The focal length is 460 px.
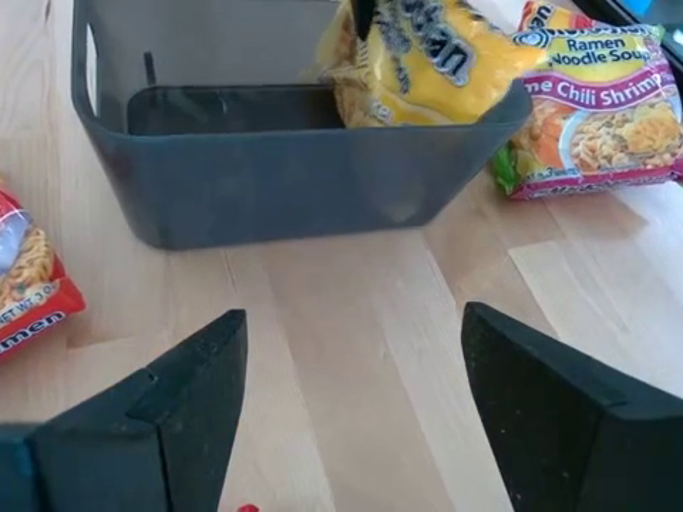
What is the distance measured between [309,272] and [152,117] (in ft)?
0.448

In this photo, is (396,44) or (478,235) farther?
(478,235)

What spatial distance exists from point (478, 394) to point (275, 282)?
0.140 m

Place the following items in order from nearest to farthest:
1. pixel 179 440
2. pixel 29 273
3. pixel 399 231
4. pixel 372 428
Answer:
pixel 179 440, pixel 29 273, pixel 372 428, pixel 399 231

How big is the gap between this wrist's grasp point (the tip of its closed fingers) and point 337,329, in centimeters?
11.0

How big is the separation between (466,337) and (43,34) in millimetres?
328

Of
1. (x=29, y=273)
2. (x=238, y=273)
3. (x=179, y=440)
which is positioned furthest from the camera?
(x=238, y=273)

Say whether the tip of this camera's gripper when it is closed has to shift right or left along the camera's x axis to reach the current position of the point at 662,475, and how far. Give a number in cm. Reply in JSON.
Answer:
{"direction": "right", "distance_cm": 3.6}

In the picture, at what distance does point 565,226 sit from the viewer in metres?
0.295

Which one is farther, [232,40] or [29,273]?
[232,40]

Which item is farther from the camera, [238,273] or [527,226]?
[527,226]

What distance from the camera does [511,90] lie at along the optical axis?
0.679ft

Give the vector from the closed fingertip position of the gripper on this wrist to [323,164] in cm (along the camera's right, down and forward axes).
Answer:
(-0.9, -5.8, 8.5)

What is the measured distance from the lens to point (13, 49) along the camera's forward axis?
27.0 cm

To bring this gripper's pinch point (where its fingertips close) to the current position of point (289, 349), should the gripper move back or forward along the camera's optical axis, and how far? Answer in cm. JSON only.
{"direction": "forward", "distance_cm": 9.7}

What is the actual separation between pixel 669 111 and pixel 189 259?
0.296 meters

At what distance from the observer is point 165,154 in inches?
6.31

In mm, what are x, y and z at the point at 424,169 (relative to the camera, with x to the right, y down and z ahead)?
(39, -40, 219)

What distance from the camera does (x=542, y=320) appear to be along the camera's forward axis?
0.822 ft

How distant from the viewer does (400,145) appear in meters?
0.198

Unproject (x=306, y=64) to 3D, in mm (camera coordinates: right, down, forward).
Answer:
(-24, -127, 304)

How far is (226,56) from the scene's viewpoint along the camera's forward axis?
0.281m

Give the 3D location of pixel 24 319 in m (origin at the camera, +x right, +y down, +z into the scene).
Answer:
(-0.118, 0.024, 0.161)

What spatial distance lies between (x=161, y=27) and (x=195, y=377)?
24.4 cm

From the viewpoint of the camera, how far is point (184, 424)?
0.065 m

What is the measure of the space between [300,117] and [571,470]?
261 millimetres

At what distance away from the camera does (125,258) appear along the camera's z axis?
21.2 centimetres
